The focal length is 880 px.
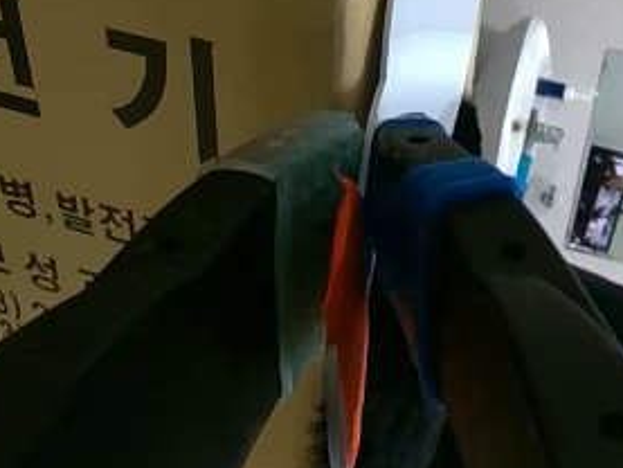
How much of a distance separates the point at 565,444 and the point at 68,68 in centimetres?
9.0

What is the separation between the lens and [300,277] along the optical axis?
105 millimetres

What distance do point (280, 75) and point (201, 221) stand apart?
0.03 metres

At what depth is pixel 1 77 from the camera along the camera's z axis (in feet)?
0.44

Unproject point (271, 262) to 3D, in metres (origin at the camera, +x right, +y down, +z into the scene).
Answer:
(-0.004, 0.003, 0.098)

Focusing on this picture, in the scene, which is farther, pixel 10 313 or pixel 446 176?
pixel 10 313

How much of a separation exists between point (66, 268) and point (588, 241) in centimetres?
259.4

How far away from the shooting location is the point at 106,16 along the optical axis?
0.385ft

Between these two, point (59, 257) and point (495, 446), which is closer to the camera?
point (495, 446)

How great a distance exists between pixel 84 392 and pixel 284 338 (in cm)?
3.6

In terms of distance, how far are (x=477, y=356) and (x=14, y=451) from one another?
0.134ft

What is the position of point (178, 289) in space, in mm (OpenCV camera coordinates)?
(-11, 5, 82)

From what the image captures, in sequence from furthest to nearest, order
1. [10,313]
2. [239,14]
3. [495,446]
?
[10,313] → [239,14] → [495,446]

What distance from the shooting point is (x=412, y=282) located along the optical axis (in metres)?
0.10

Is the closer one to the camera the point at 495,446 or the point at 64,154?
the point at 495,446

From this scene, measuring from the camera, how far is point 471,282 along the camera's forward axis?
87 mm

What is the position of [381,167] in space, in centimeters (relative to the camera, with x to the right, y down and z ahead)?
(0.9, -0.8, 11.1)

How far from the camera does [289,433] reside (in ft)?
0.51

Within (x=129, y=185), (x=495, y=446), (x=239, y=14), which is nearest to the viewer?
(x=495, y=446)

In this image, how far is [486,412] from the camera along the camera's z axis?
83 mm

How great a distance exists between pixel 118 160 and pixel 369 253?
4.3 centimetres

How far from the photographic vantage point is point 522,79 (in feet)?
7.06

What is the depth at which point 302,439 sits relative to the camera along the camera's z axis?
15.5 centimetres
